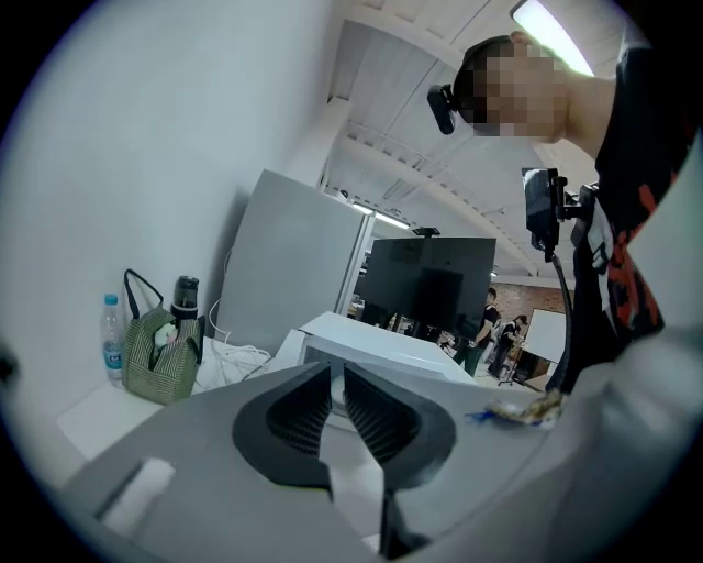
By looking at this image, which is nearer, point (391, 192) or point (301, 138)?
point (301, 138)

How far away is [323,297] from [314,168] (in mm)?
1113

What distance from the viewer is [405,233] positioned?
3.65 meters

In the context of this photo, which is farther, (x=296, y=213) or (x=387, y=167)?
(x=387, y=167)

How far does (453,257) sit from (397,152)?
1.64m

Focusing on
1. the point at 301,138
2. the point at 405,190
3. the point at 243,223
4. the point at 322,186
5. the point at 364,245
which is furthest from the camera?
the point at 405,190

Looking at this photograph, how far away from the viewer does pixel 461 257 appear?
107.4 cm

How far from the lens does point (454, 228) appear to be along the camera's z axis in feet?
10.02

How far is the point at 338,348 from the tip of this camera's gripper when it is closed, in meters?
0.28

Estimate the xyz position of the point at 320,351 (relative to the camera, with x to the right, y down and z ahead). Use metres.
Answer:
(-0.078, 0.168, 0.366)

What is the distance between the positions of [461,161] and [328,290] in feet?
7.13

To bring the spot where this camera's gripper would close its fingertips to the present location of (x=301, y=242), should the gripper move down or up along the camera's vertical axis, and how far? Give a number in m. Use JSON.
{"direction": "up", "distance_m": 0.209}

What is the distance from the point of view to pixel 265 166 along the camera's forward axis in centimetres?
74.8

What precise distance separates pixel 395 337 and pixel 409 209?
10.270 feet

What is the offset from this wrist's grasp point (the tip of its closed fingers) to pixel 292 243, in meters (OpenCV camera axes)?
(-0.259, -0.202, 0.541)

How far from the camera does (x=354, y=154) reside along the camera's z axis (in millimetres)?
1884

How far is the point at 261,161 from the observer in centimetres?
69.0

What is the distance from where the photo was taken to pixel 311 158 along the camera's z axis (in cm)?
117.7

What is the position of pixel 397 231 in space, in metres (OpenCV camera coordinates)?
(0.995, -1.105, 3.649)

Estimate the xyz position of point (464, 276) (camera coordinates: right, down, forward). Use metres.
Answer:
(0.778, -0.021, 1.042)

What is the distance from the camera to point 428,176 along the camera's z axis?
6.629ft

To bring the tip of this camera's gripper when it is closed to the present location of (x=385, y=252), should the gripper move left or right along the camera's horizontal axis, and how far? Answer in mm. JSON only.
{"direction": "right", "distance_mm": 316}

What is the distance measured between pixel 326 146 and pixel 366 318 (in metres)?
1.99

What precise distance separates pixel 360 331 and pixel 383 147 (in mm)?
2301

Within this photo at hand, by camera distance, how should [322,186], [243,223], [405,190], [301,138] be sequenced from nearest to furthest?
1. [243,223]
2. [301,138]
3. [322,186]
4. [405,190]

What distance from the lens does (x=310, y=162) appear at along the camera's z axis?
1.18 meters

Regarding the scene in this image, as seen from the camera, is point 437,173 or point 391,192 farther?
point 391,192
